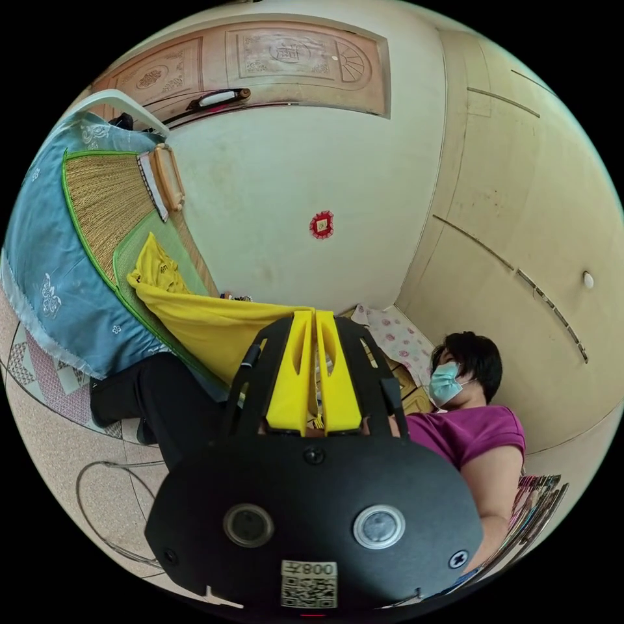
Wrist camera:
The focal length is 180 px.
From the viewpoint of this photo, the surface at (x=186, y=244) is 3.9 feet away.
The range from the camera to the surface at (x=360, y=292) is 10.5 feet.
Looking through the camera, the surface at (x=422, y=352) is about 9.2 feet away.
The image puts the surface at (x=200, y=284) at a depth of 4.3 feet.
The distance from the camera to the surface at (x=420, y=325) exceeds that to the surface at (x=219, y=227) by 7.0 feet.
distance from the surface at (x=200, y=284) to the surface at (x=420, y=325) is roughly 13.1 feet
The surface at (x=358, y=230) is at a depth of 7.3 feet.
